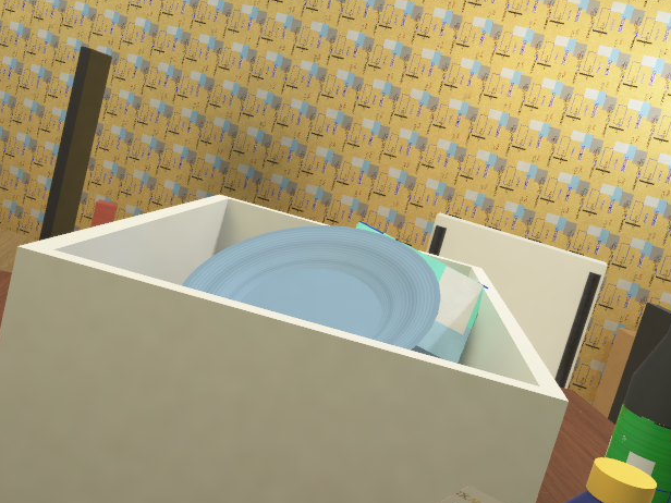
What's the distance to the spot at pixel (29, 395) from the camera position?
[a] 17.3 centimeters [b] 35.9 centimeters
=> [b] 35.9 centimeters
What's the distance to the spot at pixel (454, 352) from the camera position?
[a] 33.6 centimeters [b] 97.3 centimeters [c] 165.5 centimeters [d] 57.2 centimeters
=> [d] 57.2 centimeters
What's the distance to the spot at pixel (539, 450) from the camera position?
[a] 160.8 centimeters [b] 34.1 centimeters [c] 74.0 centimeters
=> [b] 34.1 centimeters
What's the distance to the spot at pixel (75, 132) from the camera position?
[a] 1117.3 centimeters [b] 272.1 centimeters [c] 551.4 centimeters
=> [b] 272.1 centimeters
